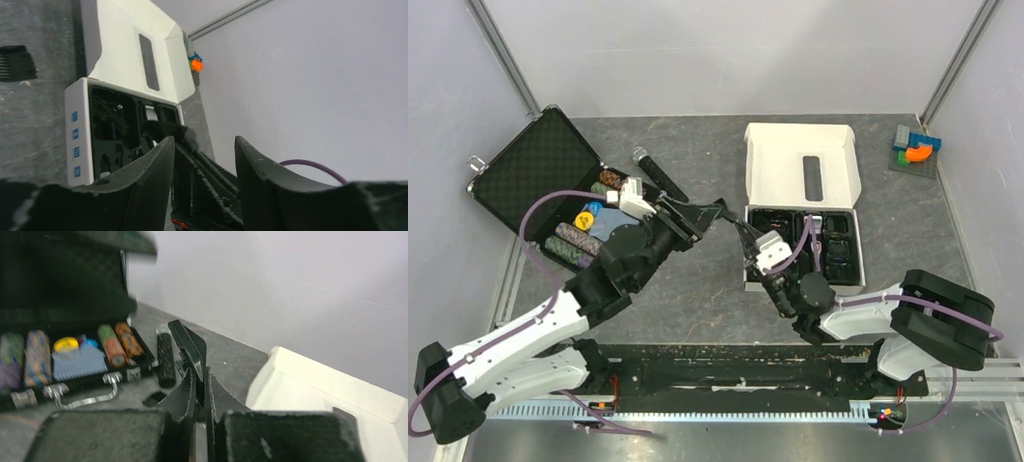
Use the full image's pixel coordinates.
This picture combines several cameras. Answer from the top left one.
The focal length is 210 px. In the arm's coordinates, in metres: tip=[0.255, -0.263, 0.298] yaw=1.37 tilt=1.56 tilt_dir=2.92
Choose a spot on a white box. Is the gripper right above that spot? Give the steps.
White box: pixel (73, 135)
Where the gripper would land: (11, 203)
Error right in the image: about 0.021 m
Error up in the image: about 0.104 m
Image right, in the arm's axes = (cos(yaw), sin(yaw)) = (cos(1.37), sin(1.37)) = (0.199, 0.980)
Image up, in the arm's axes = (-sin(yaw), cos(yaw)) = (-0.980, 0.199)
Move = error right * image right + error up * image up = 0.021 * (0.199, 0.980) + 0.104 * (-0.980, 0.199) = (-0.098, 0.041) m
Target = tip + move = (0.255, -0.263) + (-0.098, 0.041) = (0.157, -0.222) m
Length of the move = sqrt((-0.098)^2 + 0.041^2) = 0.106 m
Lined up (within 0.02 m)? 0.106 >= 0.02, so no
